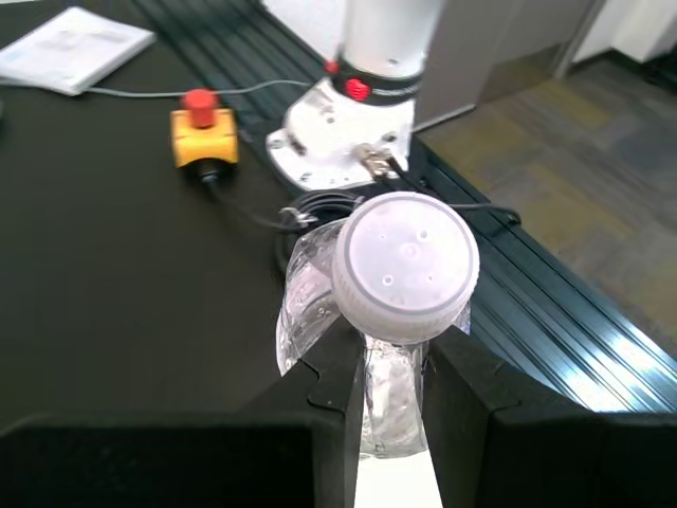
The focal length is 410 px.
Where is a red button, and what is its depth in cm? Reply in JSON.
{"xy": [201, 103], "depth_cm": 50.7}
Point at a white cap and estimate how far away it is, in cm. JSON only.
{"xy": [405, 270], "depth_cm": 7.8}
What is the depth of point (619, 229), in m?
1.866
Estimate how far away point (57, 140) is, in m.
0.555
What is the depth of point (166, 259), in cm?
46.5
